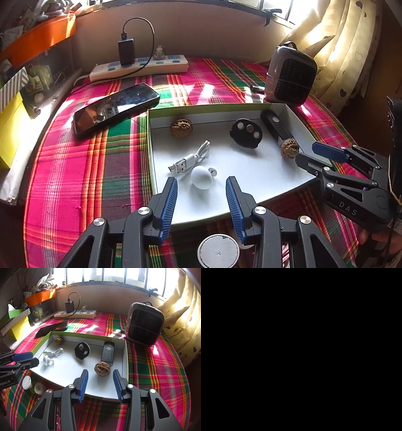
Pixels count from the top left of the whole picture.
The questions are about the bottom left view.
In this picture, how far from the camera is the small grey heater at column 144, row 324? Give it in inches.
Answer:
7.3 inches
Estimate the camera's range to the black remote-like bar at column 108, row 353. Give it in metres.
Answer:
0.177 metres
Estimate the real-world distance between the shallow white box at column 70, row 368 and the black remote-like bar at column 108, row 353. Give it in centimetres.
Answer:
9.5 centimetres
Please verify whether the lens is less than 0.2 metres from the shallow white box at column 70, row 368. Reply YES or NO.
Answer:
YES
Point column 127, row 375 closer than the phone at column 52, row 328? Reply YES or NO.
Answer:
YES
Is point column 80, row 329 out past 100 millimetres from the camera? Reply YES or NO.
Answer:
YES
